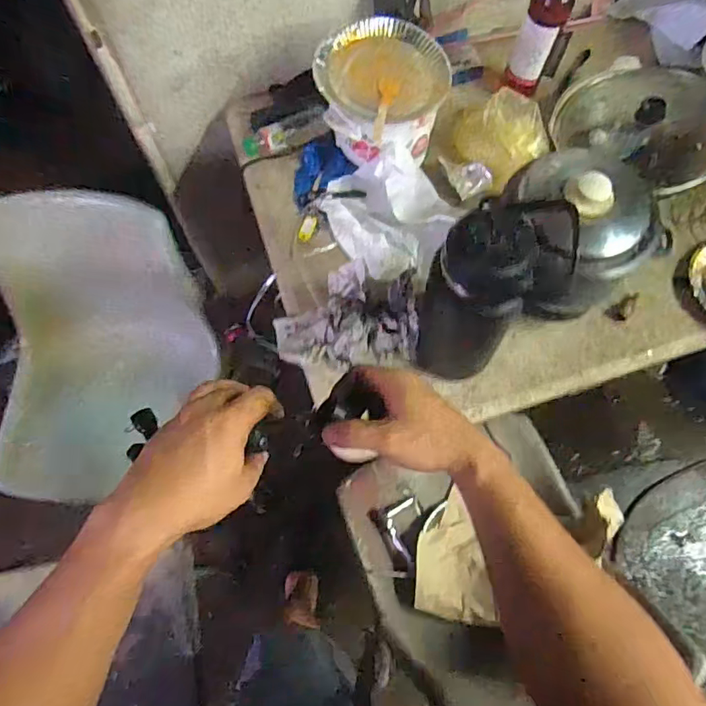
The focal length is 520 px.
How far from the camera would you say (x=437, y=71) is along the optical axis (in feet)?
2.945

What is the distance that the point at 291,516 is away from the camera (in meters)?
1.405

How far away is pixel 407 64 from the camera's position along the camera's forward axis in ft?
2.946

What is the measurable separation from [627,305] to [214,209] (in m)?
1.015

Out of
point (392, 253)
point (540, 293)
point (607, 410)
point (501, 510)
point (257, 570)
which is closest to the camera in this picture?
point (501, 510)

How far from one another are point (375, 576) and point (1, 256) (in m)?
0.959

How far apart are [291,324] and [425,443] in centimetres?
49.3

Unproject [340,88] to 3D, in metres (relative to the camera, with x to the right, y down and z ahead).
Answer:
(-0.020, -0.435, 0.887)

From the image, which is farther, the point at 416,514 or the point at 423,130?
the point at 416,514

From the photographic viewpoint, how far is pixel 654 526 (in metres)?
1.448

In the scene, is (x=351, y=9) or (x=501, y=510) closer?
(x=501, y=510)

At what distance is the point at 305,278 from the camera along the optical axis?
2.979 ft

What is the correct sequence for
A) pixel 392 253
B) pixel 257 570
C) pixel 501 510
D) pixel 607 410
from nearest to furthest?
pixel 501 510
pixel 392 253
pixel 257 570
pixel 607 410

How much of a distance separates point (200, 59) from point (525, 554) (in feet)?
3.324

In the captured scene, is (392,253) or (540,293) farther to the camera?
(392,253)

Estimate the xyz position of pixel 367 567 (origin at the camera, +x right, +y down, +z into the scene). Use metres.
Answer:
(0.030, 0.426, 1.008)

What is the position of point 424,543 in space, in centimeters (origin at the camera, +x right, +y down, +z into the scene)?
(14.3, 38.2, 101.5)

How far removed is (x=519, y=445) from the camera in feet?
3.678

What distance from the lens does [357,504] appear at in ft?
3.473

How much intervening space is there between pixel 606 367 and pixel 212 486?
0.687 metres

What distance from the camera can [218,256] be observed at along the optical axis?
144.3 centimetres

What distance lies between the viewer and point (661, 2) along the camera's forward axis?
45.35 inches

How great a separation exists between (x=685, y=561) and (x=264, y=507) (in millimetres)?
1173
